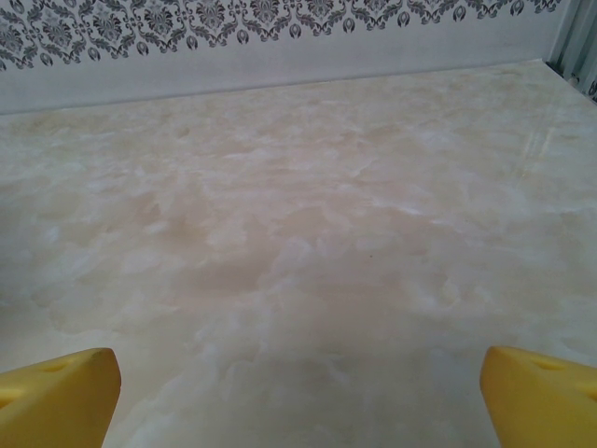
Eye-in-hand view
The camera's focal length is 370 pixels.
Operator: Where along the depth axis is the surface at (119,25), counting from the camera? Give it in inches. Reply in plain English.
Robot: Seen from the camera, the surface at (119,25) lies at a depth of 16.0 inches.
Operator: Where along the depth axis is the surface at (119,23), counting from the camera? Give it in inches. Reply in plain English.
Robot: Seen from the camera, the surface at (119,23) lies at a depth of 16.0 inches.
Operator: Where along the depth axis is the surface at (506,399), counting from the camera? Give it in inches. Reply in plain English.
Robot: Seen from the camera, the surface at (506,399) lies at a depth of 3.3 inches.
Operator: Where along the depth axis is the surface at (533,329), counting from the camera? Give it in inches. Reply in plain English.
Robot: Seen from the camera, the surface at (533,329) lies at a depth of 7.0 inches.
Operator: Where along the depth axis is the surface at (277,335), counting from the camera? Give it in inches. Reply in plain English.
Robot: Seen from the camera, the surface at (277,335) lies at a depth of 7.5 inches.
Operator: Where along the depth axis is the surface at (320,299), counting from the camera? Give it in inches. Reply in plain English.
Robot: Seen from the camera, the surface at (320,299) lies at a depth of 8.0 inches.
